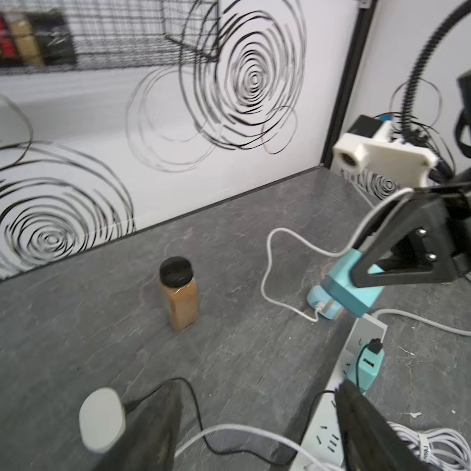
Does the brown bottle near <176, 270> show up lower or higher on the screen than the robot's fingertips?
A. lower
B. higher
B.

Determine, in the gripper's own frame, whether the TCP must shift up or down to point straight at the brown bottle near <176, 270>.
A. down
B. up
A.

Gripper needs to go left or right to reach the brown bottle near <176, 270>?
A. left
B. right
A.

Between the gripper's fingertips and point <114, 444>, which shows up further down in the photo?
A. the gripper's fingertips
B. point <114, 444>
B.

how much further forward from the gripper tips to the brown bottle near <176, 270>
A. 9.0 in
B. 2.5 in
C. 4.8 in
A.

